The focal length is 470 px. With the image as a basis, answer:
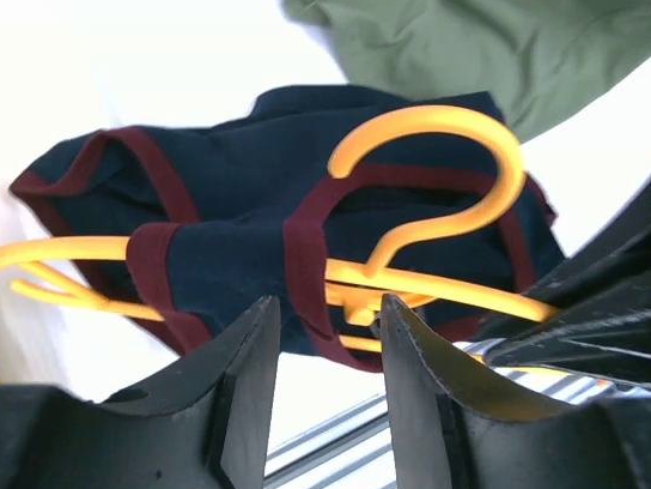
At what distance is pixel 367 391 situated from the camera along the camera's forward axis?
379 mm

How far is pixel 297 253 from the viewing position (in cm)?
18.7

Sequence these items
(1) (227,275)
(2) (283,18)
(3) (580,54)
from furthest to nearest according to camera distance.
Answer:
(3) (580,54) > (2) (283,18) > (1) (227,275)

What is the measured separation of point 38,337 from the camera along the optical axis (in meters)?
0.314

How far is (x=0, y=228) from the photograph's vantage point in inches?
12.36

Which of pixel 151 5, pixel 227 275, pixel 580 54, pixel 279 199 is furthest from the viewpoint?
pixel 580 54

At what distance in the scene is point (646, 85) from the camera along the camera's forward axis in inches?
19.75

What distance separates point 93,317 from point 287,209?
16.3 centimetres

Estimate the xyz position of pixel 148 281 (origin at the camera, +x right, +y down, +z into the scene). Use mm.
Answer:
(-76, 16, 201)

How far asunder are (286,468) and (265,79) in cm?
30.5

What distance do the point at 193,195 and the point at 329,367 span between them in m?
0.174

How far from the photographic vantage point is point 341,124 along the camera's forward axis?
32.7 cm

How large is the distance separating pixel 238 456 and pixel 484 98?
0.344 meters

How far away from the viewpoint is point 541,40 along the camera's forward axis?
428mm

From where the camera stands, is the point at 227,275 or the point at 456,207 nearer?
the point at 227,275

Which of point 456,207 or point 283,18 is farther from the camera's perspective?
point 283,18

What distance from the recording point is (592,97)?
1.548 ft

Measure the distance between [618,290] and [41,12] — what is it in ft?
1.262

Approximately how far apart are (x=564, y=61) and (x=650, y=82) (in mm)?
131

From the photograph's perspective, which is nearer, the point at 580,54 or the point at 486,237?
the point at 486,237

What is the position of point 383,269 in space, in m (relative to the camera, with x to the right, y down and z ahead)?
(0.024, 0.010, 0.192)

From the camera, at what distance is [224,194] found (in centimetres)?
29.3

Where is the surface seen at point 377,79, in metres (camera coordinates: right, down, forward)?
(0.045, -0.142, 0.402)
